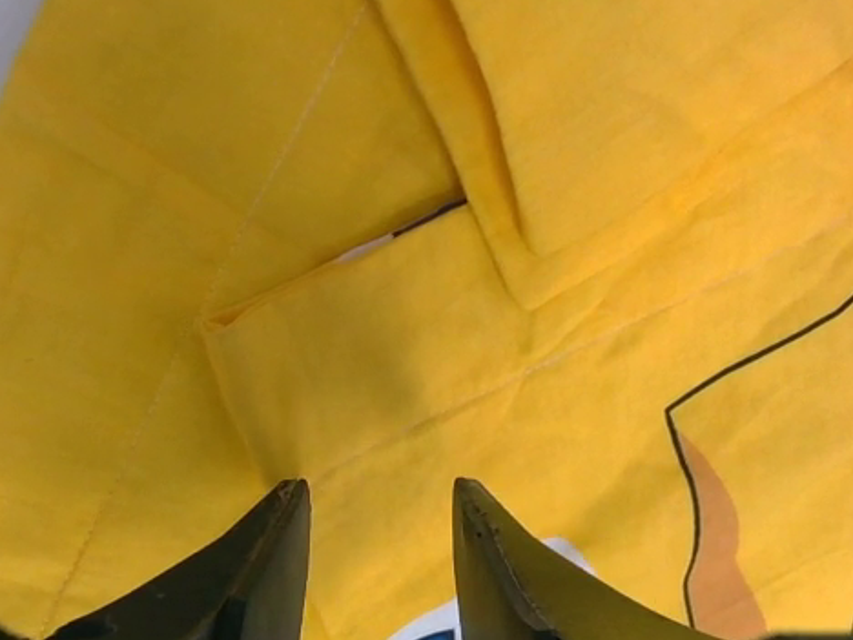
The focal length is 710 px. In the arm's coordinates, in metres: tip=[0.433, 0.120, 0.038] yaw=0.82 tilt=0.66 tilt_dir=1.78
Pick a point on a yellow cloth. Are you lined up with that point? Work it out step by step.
Yellow cloth: at (666, 332)
Spot straight below the gripper: (350, 469)
Error right in the image: about 0.083 m
Error up in the image: about 0.025 m
Image right, in the arm's axes = (cos(yaw), sin(yaw)) = (cos(0.82), sin(0.82)) = (0.682, 0.731)
Image up, in the arm's axes = (-sin(yaw), cos(yaw)) = (-0.731, 0.682)
Move = error right * image right + error up * image up = 0.083 * (0.682, 0.731) + 0.025 * (-0.731, 0.682) = (0.038, 0.078) m
Goal = tip + move = (0.433, 0.120) + (0.038, 0.078) = (0.471, 0.198) m
Length of the move = sqrt(0.038^2 + 0.078^2) = 0.087 m
Lined up (within 0.02 m)? 0.087 >= 0.02, so no
